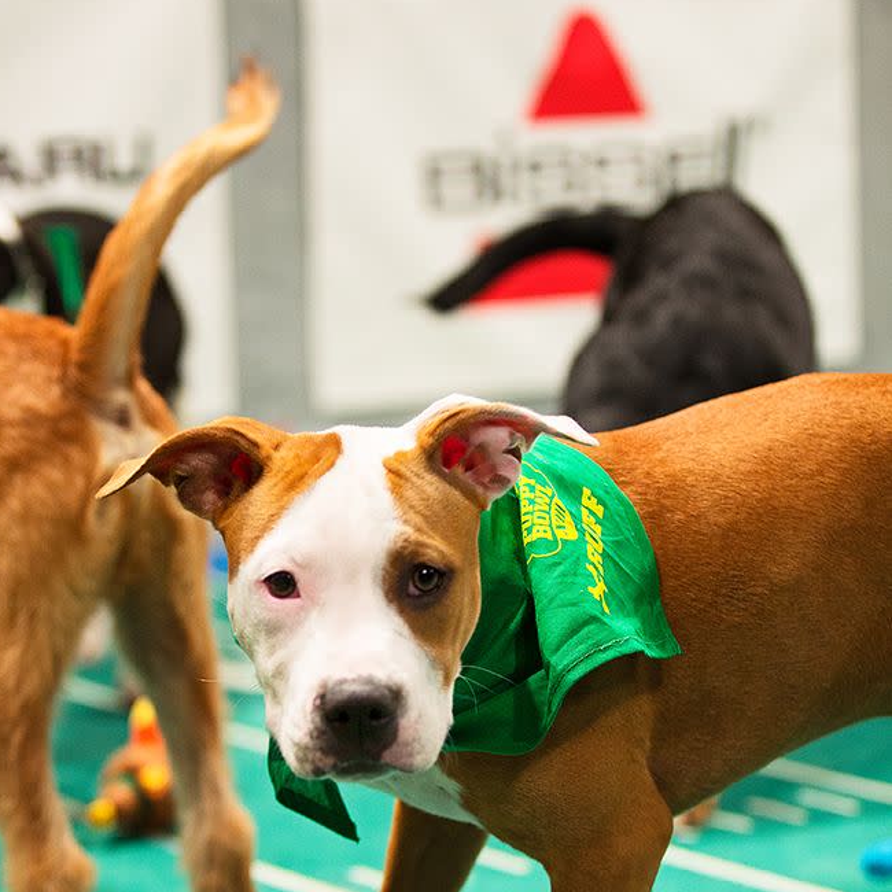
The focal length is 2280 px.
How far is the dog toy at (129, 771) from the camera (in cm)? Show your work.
Endpoints: (150, 702), (97, 830)
Actual span ≈ 30.3 cm
Apparent span = sqrt((150 - 97)^2 + (830 - 702)^2) = 139 px
Distance from the camera = focal length * actual span / apparent span = 2280 * 30.3 / 139 = 497.0 cm
